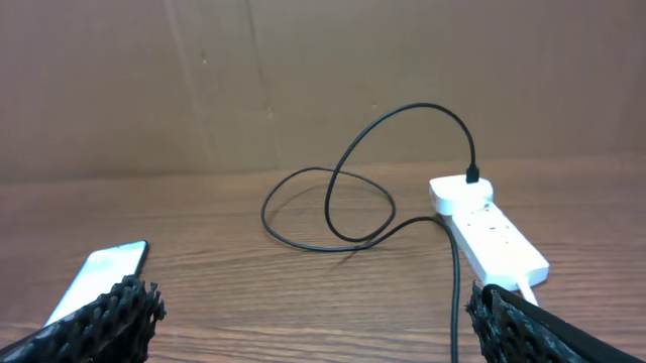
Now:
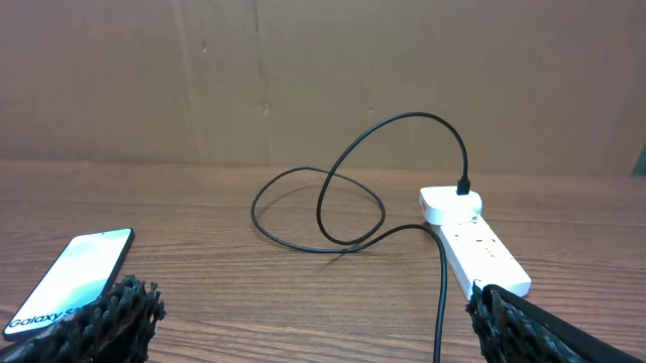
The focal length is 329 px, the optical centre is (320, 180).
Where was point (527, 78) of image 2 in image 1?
[531, 59]
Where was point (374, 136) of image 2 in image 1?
[380, 131]
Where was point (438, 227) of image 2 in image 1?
[449, 217]
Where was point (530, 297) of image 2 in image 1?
[549, 283]
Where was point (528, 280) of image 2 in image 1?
[546, 265]
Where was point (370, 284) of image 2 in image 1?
[385, 280]
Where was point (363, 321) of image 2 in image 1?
[380, 317]
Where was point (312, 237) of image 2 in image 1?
[324, 237]
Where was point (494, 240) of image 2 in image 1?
[508, 227]
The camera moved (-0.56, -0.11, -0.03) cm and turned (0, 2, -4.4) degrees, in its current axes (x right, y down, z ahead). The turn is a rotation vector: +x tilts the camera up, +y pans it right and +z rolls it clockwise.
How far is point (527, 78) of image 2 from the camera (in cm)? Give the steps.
Same point in image 1: (531, 59)
Lens distortion: small
Corrected for the turn = (531, 59) rotated by (0, -2, 4.4) degrees = (524, 77)
Parallax in x = 524 − 527 = -3 px, too small to triangulate
Depth by eye ≈ 53.4 cm
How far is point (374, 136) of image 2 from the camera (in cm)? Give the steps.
Same point in image 1: (380, 131)
Lens distortion: small
Corrected for the turn = (380, 131) rotated by (0, -2, 4.4) degrees = (372, 136)
Parallax in x = 372 − 374 = -2 px, too small to triangulate
Depth by eye ≈ 60.7 cm
